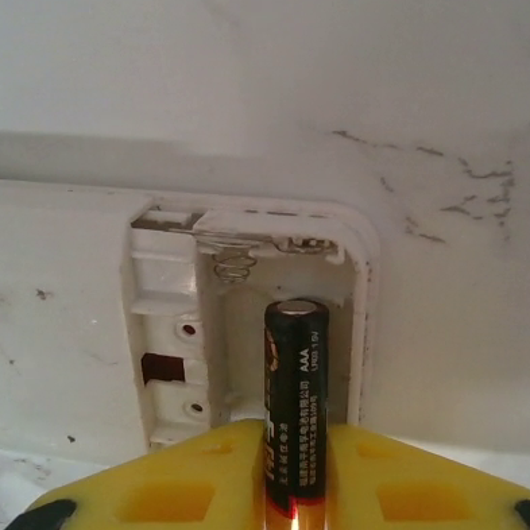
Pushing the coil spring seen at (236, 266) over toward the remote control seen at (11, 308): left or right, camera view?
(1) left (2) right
(1) left
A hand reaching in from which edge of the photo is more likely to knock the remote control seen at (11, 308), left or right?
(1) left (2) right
(1) left
